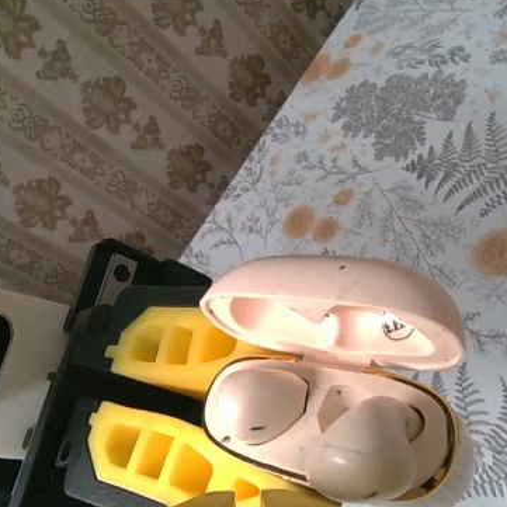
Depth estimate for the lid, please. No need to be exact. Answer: 0.10 m
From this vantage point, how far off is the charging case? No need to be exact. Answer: 0.11 m
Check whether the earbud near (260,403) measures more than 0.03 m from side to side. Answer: nope
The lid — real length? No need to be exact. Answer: 0.05 m
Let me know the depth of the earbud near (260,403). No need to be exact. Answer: 0.10 m
